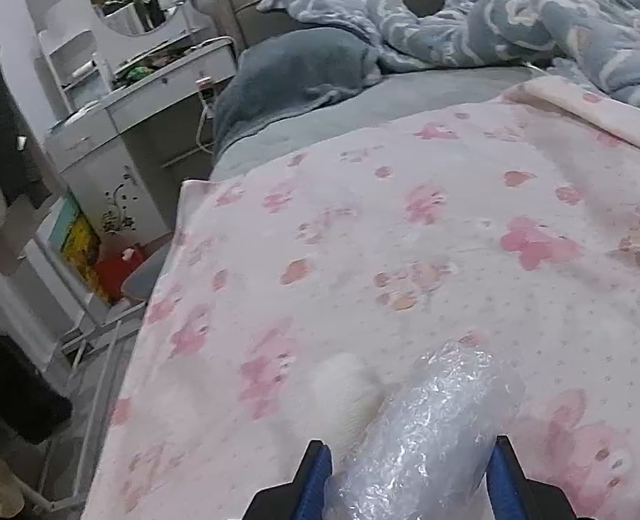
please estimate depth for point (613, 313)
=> approximately 19.8 centimetres
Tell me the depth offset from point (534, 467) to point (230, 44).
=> approximately 125.3 centimetres
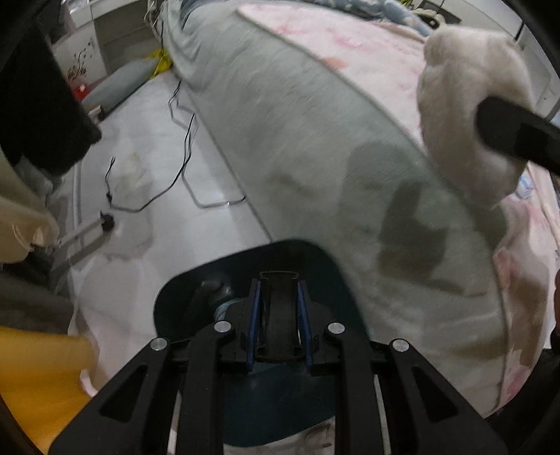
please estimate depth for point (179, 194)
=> approximately 56.0 centimetres
